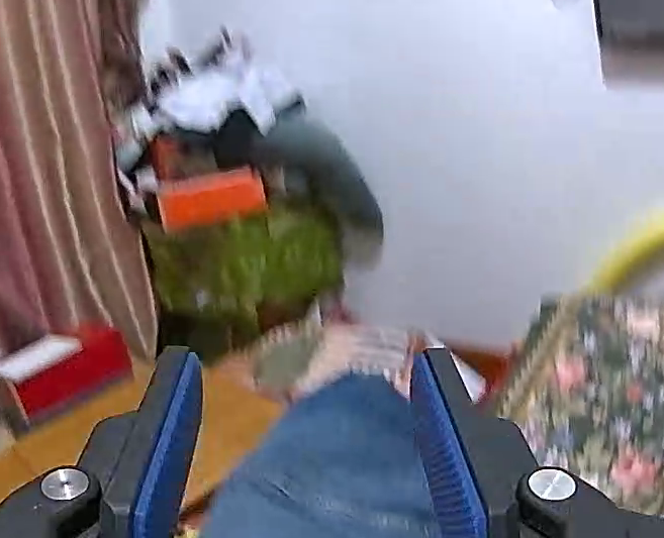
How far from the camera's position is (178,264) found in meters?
1.749

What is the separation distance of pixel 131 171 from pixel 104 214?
156 millimetres

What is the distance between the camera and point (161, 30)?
2.097 meters

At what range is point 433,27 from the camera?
5.073ft

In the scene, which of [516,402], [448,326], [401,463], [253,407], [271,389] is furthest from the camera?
[448,326]

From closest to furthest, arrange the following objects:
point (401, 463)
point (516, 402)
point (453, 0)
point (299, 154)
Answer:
1. point (401, 463)
2. point (516, 402)
3. point (453, 0)
4. point (299, 154)

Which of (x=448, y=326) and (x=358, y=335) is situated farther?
(x=448, y=326)

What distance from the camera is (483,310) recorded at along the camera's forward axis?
5.789ft

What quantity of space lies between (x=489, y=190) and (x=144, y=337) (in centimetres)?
110.6

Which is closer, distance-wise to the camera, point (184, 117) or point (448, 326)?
point (184, 117)

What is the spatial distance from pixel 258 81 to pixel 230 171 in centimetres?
26.1

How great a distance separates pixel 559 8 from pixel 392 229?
81.4cm

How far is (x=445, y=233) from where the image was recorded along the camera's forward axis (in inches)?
69.03

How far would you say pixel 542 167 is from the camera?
59.43 inches

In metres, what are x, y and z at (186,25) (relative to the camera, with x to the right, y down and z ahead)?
(-0.521, -0.873, 2.080)

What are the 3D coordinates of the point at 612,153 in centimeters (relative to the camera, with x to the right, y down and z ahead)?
(68.5, -26.6, 138.6)

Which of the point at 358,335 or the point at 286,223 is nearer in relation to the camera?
the point at 358,335

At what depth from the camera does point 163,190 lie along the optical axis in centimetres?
159.6

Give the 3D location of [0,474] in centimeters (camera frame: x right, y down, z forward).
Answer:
(-50.3, 33.0, 82.9)

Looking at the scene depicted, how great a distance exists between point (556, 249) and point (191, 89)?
1091 millimetres

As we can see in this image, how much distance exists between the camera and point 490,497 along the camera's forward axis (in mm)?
83

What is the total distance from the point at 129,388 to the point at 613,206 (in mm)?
1177

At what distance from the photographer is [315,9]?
1.743 meters
